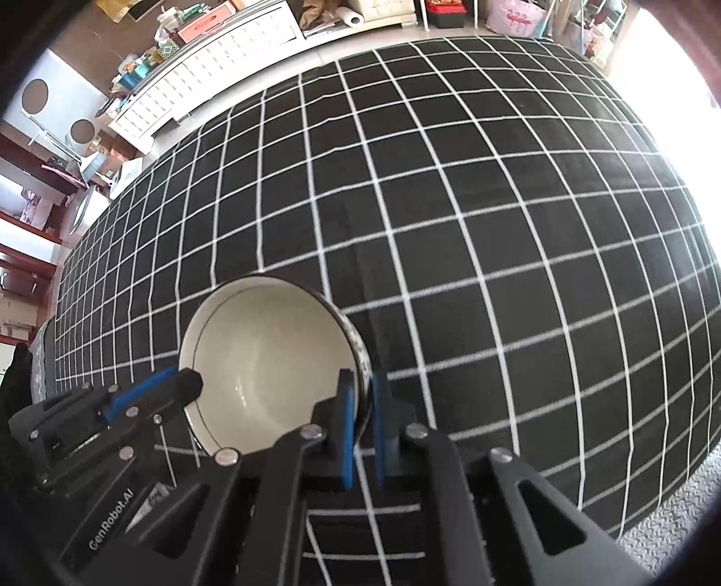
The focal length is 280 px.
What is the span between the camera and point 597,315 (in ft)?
0.461

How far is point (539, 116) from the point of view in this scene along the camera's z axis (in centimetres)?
17.6

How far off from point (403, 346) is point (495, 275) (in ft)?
0.250

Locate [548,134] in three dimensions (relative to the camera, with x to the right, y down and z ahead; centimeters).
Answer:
(17.1, -15.6, 17.1)

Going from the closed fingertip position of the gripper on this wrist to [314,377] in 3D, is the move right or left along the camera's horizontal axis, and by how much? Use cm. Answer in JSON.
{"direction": "left", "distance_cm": 2.5}

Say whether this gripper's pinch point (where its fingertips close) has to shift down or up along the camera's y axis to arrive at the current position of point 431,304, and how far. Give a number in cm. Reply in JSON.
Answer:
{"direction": "up", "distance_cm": 3.7}

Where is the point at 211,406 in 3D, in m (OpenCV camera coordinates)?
(-0.083, 0.056, 0.129)

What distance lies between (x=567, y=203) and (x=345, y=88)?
247 mm

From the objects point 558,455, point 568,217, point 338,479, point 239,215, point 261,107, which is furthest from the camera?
point 261,107

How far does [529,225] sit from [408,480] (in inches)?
7.10

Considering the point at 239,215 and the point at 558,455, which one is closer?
the point at 558,455

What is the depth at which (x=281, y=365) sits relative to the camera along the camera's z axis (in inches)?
5.73

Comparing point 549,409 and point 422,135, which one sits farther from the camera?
point 422,135

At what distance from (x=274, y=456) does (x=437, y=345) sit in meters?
0.124

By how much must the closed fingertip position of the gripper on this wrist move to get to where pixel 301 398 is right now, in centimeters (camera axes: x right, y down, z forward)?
(-3.4, 1.4, 1.2)

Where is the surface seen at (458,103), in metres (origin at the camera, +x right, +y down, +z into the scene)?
(0.092, -0.191, 0.197)

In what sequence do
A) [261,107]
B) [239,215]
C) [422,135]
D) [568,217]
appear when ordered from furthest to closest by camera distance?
[261,107] → [239,215] → [422,135] → [568,217]

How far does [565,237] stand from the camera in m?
0.156

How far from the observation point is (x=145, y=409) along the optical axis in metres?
0.090

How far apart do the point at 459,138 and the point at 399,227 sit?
102 millimetres

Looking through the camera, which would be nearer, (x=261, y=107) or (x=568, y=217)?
(x=568, y=217)

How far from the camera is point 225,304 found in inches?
5.22

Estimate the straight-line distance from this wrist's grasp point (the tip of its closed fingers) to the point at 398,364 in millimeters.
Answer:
45

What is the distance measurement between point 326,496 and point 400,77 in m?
0.389

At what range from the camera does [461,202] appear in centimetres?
17.9

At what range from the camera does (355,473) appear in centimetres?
16.0

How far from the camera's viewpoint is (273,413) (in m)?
0.146
